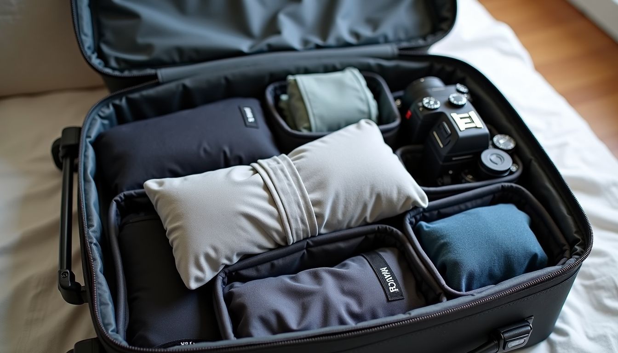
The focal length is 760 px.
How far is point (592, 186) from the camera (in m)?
0.877
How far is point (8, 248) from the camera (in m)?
0.796
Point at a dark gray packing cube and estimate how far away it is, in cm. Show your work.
Position in the image: (323, 285)
Opposite edges: (215, 304), (421, 270)
Size in the image = √((421 - 215)² + (304 - 270)²) = 209 px
Actual size ≈ 19.8 cm
Depth = focal length × actual size / size in the image = 760 × 19.8 / 209 = 72.0 cm
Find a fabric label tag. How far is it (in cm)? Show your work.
Position in the image: (385, 276)
Opposite edges: (370, 251), (399, 299)
Size in the image = √((399 - 370)² + (299 - 251)²) = 56 px
Actual size ≈ 5.4 cm
Depth = focal length × actual size / size in the image = 760 × 5.4 / 56 = 73.3 cm
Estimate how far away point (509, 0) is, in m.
1.137
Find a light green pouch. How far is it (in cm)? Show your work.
Position in the image: (327, 100)
Opposite edges: (279, 105), (372, 97)
Size in the image = √((372 - 279)² + (105 - 97)²) = 93 px
Actual size ≈ 10.4 cm
Depth = focal length × actual size / size in the image = 760 × 10.4 / 93 = 85.0 cm
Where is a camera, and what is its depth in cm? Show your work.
Position in the image: (454, 134)
Opposite edges: (408, 86), (493, 178)
Size in the image = √((493 - 408)² + (178 - 86)²) = 125 px
Actual size ≈ 13.6 cm
Depth = focal length × actual size / size in the image = 760 × 13.6 / 125 = 82.7 cm
